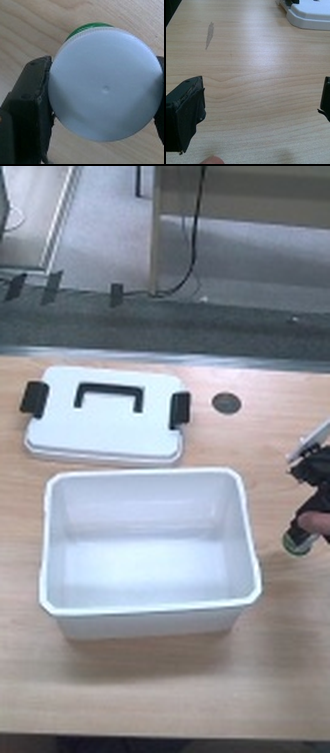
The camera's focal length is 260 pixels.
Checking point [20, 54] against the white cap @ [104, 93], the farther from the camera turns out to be point [20, 54].
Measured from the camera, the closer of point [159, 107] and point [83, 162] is point [159, 107].
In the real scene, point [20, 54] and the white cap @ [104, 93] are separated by 11.4 centimeters, point to point.
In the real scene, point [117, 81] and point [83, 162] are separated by 13.7 centimeters, point to point.
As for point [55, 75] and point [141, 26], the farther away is point [141, 26].
